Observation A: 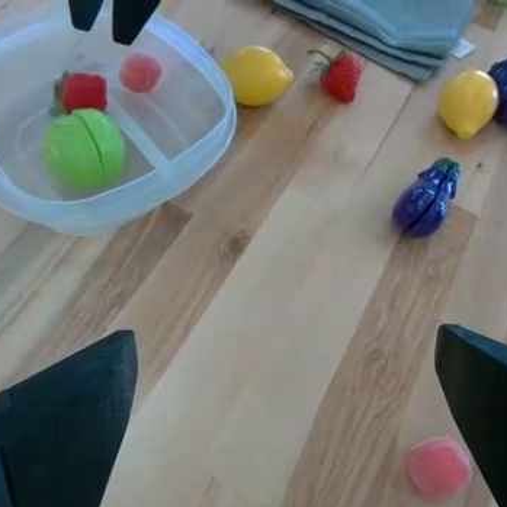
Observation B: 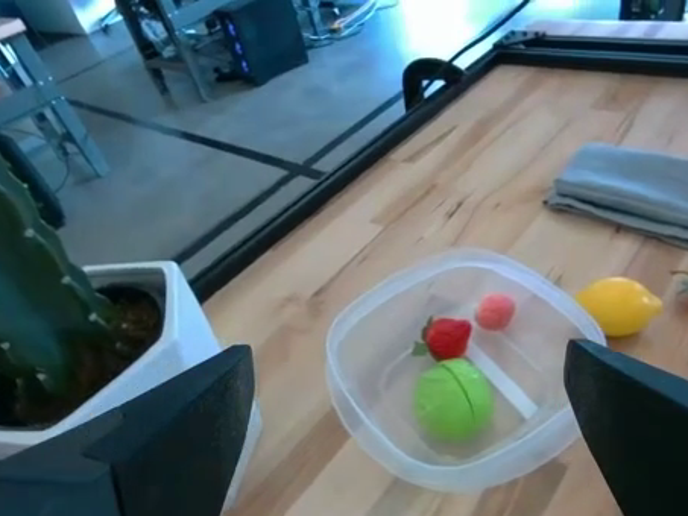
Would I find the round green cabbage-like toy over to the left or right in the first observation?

left

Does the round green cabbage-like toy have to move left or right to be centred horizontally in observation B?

left

